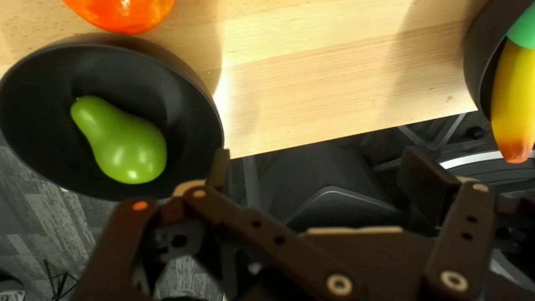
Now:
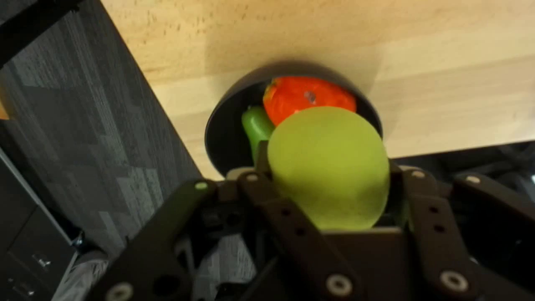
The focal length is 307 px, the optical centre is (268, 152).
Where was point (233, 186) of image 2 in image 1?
on the gripper
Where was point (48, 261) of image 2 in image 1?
out of view
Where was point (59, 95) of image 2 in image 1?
out of view
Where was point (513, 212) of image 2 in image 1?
on the gripper
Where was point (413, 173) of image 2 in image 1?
on the gripper
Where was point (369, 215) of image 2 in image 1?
moved
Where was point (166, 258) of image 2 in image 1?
on the gripper
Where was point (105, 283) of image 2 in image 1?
on the gripper
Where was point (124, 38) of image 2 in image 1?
out of view
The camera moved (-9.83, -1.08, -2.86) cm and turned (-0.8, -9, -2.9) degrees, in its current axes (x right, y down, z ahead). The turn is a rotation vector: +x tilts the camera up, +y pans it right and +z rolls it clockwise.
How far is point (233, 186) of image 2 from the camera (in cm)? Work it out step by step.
Match in image 1: it moves with the camera, so can't triangulate
Depth by eye ~ 12.3 cm
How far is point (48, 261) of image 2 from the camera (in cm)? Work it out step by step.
Match in image 1: out of view, so can't triangulate
Depth by eye ~ 158.7 cm
